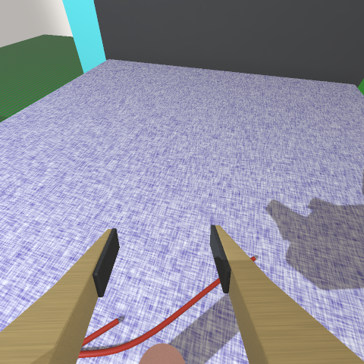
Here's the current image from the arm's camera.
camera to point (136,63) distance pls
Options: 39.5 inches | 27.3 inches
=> 27.3 inches
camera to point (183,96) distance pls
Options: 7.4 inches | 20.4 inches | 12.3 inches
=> 20.4 inches
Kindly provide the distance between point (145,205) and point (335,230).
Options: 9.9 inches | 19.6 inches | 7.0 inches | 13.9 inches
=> 9.9 inches
